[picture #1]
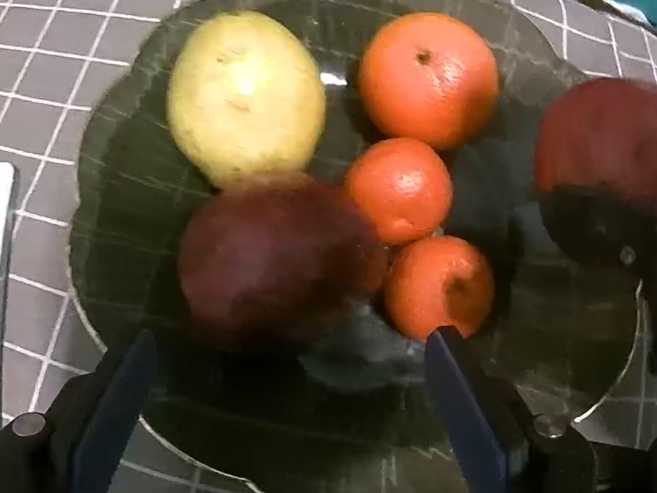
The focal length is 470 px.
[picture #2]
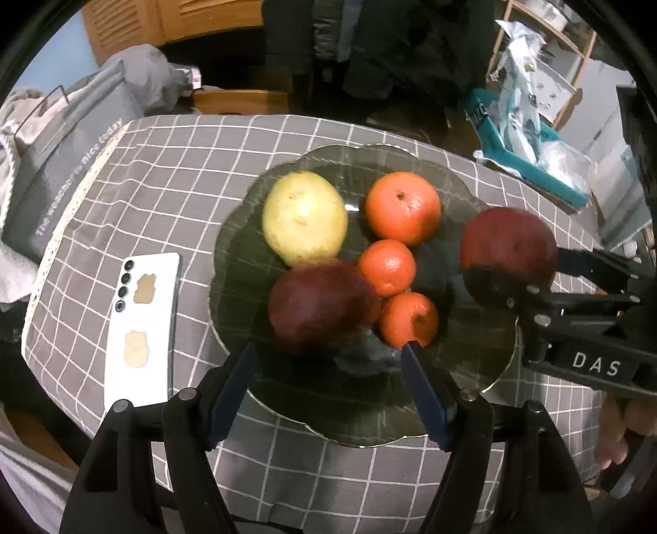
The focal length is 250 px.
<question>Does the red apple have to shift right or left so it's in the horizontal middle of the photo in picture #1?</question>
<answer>left</answer>
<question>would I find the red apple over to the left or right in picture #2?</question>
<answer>right</answer>
